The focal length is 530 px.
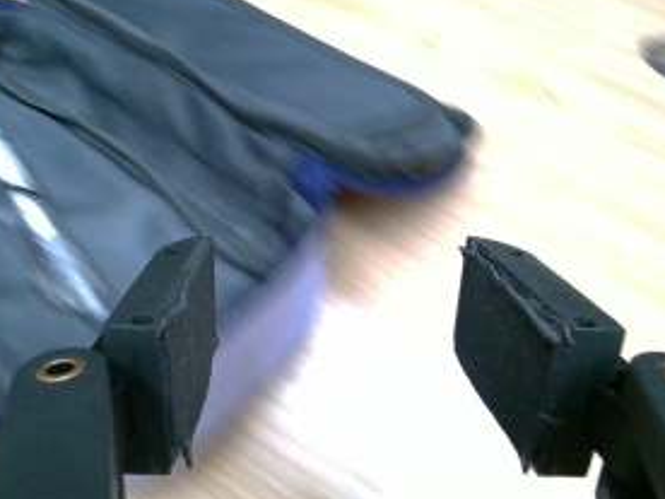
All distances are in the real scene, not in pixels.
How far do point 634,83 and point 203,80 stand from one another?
9.14 inches

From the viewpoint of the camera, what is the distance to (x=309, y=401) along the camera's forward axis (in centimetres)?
16.1

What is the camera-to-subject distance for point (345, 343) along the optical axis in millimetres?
175

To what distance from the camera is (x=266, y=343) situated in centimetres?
14.4

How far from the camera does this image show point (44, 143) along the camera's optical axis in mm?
199

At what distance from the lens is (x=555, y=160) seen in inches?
9.61

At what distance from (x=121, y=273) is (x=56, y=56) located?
0.109 metres

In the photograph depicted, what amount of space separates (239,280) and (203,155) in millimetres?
52

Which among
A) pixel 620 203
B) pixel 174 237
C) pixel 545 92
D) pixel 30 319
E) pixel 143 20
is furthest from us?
pixel 545 92

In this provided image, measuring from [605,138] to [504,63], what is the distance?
0.065 metres

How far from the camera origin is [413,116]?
0.208 meters

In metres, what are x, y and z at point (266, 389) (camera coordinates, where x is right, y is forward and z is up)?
(-0.021, 0.161, -0.044)

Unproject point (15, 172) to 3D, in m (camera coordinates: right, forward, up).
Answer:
(-0.119, 0.189, 0.029)

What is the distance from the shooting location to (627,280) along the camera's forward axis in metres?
0.208

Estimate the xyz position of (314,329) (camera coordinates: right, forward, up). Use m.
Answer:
(-0.006, 0.176, -0.027)

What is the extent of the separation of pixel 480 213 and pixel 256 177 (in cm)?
9.4

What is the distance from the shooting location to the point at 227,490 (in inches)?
5.60

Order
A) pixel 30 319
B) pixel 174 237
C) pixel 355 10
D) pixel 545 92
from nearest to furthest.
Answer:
pixel 30 319
pixel 174 237
pixel 545 92
pixel 355 10

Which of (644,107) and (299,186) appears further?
(644,107)

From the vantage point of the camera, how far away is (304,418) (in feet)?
0.517

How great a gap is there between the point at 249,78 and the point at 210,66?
0.015 m
